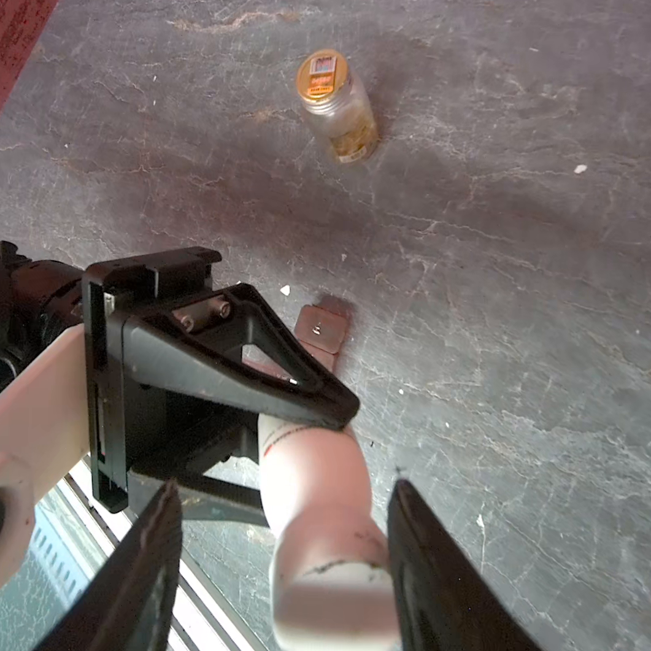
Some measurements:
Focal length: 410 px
Input: Is the small amber bottle at [331, 91] small enough across to fit a 3 centimeters opening?
[A] Yes [B] No
Output: B
Input: What distance separates the small amber bottle at [331, 91] from the camera?
[A] 28.2 centimeters [B] 43.7 centimeters [C] 67.7 centimeters
Output: A
Input: how long the small amber bottle at [331, 91] in real life
[A] 6.1 centimeters [B] 4.2 centimeters [C] 2.8 centimeters [D] 9.0 centimeters
Output: D
Input: Depth reading at the white bottle at [331, 577]?
[A] 8.9 centimeters [B] 39.5 centimeters [C] 18.7 centimeters [D] 83.4 centimeters
Output: A
Input: What distance is there between the small amber bottle at [331, 91] and the white bottle at [331, 577]?
[A] 12.7 centimeters [B] 6.1 centimeters [C] 3.0 centimeters [D] 26.4 centimeters
Output: D
